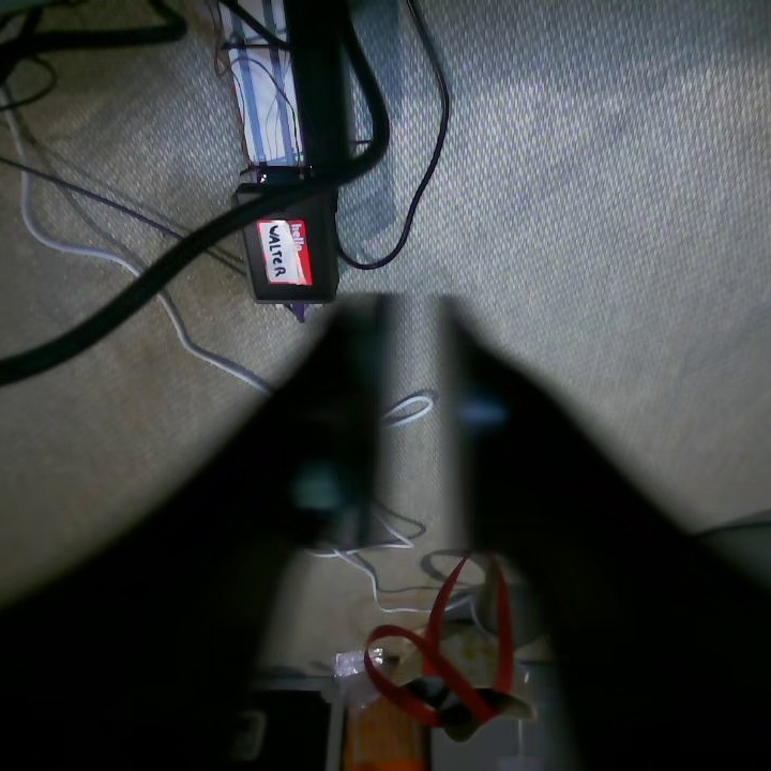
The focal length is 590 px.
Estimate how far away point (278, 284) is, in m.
0.635
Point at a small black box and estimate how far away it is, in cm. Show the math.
Pixel: (290, 237)
Opposite edges: (288, 209), (293, 302)
Apparent size = √((293 - 288)² + (302 - 209)²) = 93 px
Physical size ≈ 10.0 cm
Depth = focal length · physical size / apparent size = 590 · 10.0 / 93 = 63.4 cm
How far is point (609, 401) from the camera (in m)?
0.868
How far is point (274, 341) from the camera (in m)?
0.793
